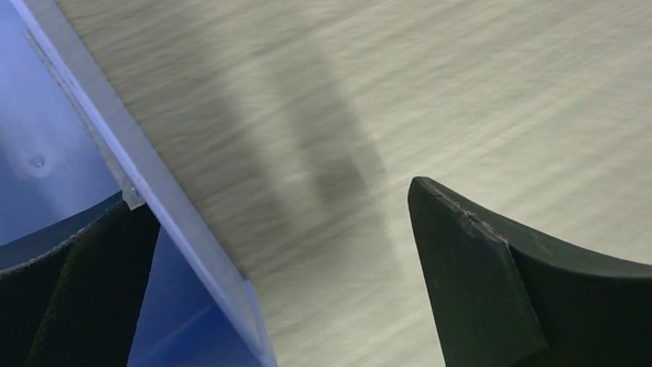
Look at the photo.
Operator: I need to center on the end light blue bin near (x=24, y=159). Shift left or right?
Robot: Left.
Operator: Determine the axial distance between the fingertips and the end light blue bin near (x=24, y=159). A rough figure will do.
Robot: 0.01 m.
